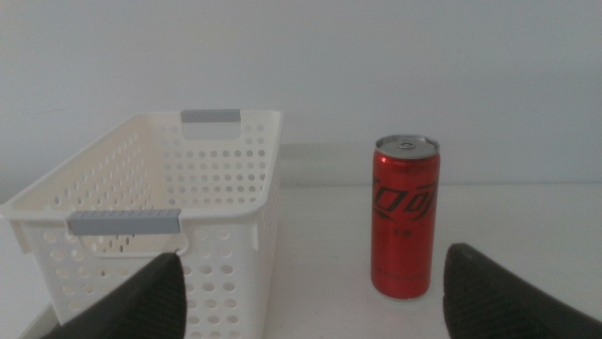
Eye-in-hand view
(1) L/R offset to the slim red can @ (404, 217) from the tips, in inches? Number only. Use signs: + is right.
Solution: 3.3
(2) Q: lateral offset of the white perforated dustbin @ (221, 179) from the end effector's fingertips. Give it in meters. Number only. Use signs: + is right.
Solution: -0.105
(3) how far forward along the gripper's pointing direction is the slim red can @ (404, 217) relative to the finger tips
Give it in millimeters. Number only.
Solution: 215
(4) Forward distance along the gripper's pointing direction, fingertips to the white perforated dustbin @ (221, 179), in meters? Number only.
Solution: 0.407
